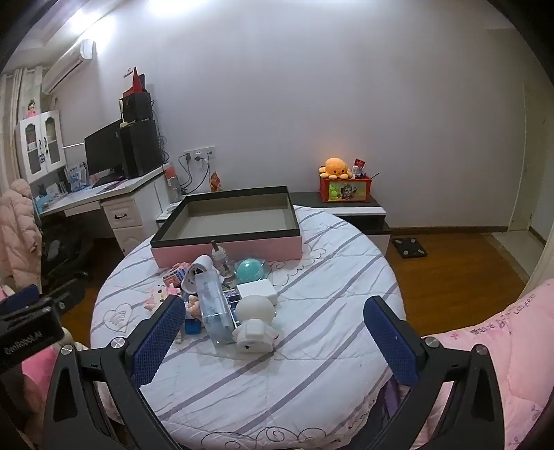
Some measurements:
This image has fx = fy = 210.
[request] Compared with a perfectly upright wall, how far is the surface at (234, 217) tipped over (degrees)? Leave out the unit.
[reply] 88
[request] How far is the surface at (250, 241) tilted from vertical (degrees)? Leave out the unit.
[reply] 6
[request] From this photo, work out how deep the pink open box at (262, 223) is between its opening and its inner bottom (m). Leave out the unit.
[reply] 0.051
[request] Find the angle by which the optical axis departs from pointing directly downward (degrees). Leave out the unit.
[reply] 62
